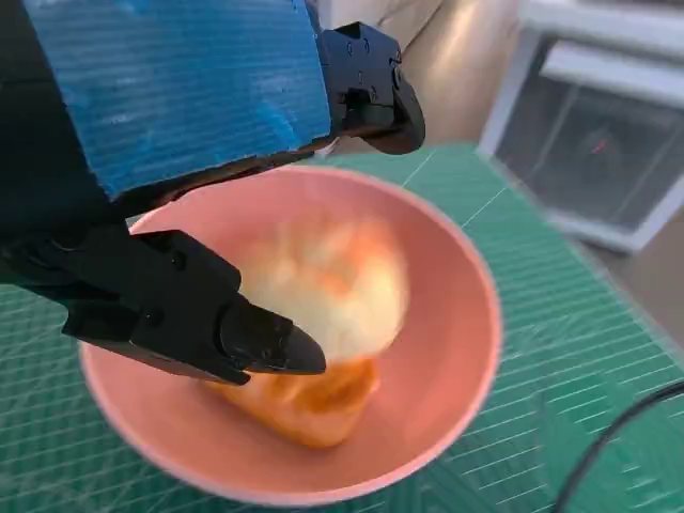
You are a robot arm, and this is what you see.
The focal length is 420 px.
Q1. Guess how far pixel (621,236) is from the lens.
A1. 117.2 cm from the camera.

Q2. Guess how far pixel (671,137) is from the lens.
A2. 96.1 cm from the camera.

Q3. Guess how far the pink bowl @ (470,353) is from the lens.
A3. 21.2 cm from the camera.

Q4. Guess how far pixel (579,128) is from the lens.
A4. 103.6 cm from the camera.

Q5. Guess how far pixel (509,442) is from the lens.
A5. 25.5 cm from the camera.

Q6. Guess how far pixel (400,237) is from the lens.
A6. 26.8 cm from the camera.

